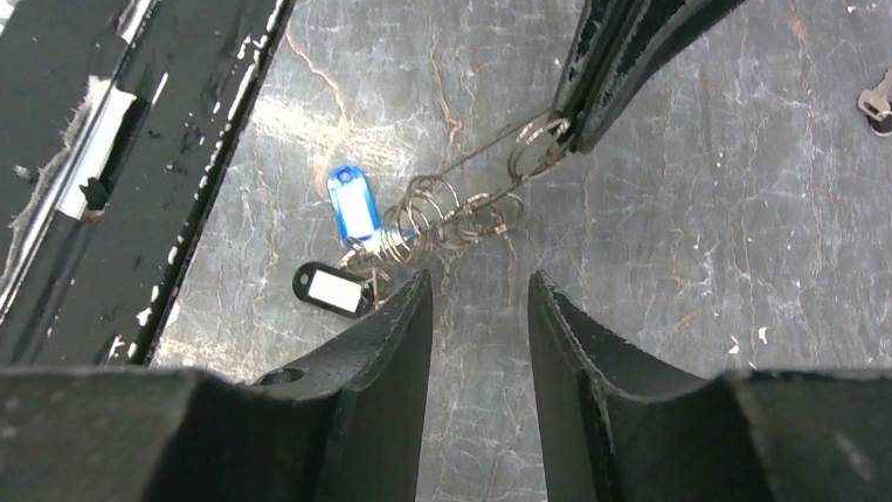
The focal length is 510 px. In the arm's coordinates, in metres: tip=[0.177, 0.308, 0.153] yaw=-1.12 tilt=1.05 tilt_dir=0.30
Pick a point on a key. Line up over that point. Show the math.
Key: pixel (875, 107)
Spot straight below the gripper: (417, 286)
Error right in the image: about 0.344 m
Error up in the image: about 0.135 m
Image right, in the arm's axes = (cos(yaw), sin(yaw)) = (cos(-1.12), sin(-1.12)) = (0.436, -0.900)
Image up, in the arm's axes = (-sin(yaw), cos(yaw)) = (0.900, 0.436)
Move = error right * image right + error up * image up = 0.344 * (0.436, -0.900) + 0.135 * (0.900, 0.436) = (0.271, -0.251) m
Target = tip + move = (0.177, 0.308) + (0.271, -0.251) = (0.448, 0.057) m
Distance to move = sqrt(0.271^2 + (-0.251)^2) = 0.369 m
Lined up before moving (within 0.02 m)? 0.369 >= 0.02, so no
